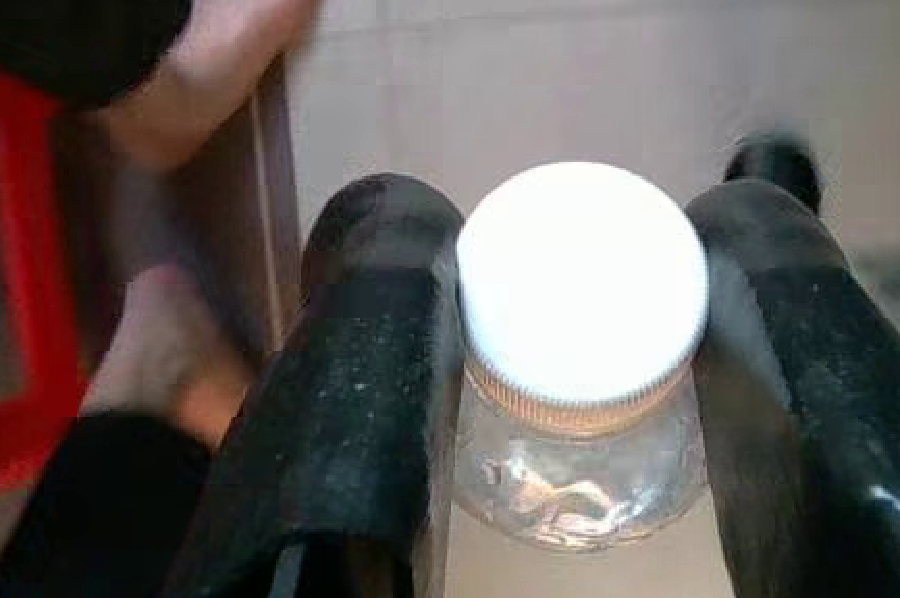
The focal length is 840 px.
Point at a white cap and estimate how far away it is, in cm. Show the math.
Pixel: (580, 262)
Opposite edges: (571, 162), (598, 429)
Apparent span = √((598 − 571)² + (429 − 162)²) = 268 px
Physical span ≈ 2.9 cm
Distance from the camera = focal length × physical span ÷ apparent span = 840 × 2.9 ÷ 268 = 9.1 cm
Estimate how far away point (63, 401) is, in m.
0.65
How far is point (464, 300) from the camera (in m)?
0.09
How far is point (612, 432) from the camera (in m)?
0.09
